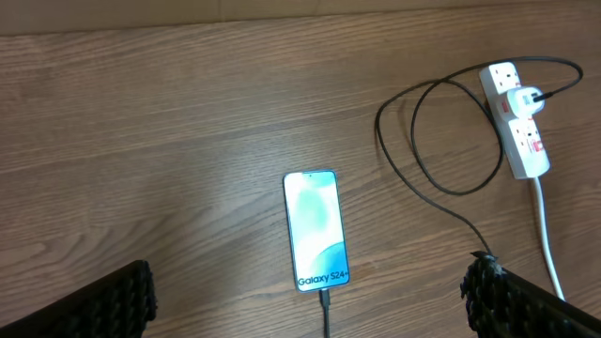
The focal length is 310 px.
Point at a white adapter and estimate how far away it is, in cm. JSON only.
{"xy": [514, 107], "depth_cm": 48.5}
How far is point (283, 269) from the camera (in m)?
0.406
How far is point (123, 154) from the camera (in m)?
0.380
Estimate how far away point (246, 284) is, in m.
0.392
